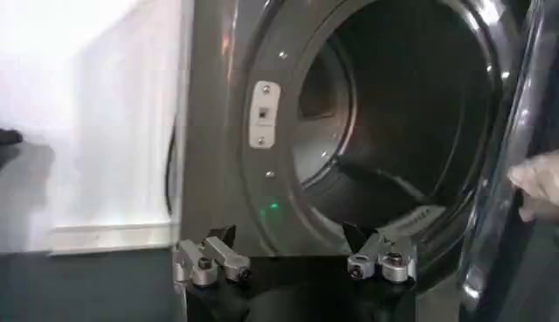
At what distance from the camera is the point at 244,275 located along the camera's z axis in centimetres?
13.1

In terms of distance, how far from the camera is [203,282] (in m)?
0.124

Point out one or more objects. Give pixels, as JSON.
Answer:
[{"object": "latch plate", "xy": [263, 114]}]

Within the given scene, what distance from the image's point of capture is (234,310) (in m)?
0.112
